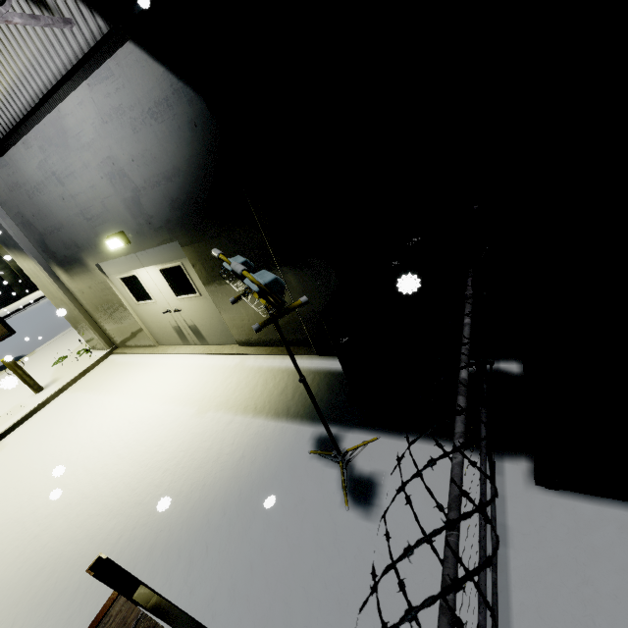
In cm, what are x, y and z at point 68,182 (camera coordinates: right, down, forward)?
(-464, -249, 592)

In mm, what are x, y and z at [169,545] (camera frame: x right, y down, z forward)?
(-1650, 2635, 3580)

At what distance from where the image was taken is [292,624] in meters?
2.61

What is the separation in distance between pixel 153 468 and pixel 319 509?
2.82 metres

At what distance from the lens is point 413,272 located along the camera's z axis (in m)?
3.69

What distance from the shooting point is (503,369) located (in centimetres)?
400

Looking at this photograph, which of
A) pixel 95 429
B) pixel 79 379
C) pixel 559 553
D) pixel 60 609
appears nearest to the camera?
pixel 559 553

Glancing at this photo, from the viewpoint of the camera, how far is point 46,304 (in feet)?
71.6

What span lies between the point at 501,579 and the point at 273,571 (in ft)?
6.43

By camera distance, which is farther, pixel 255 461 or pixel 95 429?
pixel 95 429

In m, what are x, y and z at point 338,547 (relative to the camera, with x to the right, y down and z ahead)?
(0.23, 2.20, 2.97)

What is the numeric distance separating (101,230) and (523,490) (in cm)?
786

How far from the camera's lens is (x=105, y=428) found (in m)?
6.06

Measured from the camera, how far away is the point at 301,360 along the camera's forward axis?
5672 millimetres

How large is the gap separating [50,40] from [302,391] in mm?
6126

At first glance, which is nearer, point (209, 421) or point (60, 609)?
point (60, 609)

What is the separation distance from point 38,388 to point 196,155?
797 centimetres

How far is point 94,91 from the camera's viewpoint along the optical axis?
14.9 ft

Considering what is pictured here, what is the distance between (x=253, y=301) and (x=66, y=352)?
8553 mm

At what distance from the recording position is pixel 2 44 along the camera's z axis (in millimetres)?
4707

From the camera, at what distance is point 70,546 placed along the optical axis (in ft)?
13.3

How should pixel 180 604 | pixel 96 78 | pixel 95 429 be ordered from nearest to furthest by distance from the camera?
pixel 180 604 < pixel 96 78 < pixel 95 429

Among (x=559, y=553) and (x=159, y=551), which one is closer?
(x=559, y=553)
